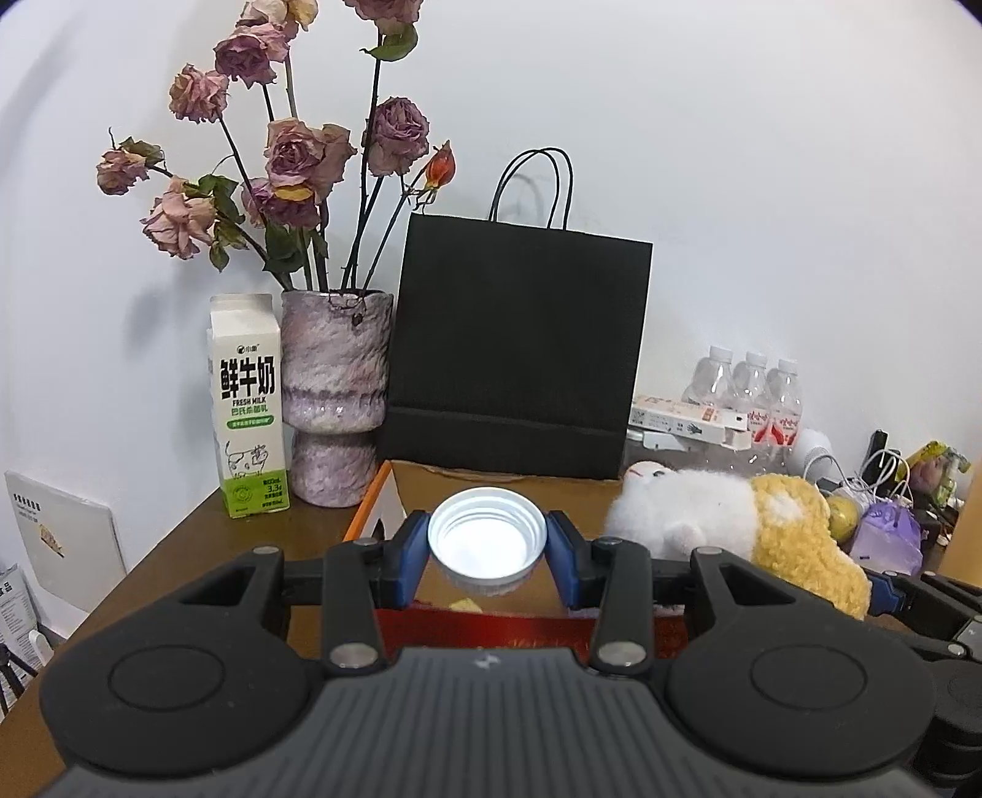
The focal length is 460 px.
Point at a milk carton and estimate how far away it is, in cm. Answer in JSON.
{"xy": [243, 336], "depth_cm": 39.6}
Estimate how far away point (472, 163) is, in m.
0.502
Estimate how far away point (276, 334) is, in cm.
41.7
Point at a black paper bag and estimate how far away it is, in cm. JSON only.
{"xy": [516, 331], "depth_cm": 44.8}
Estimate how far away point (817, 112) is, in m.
0.466
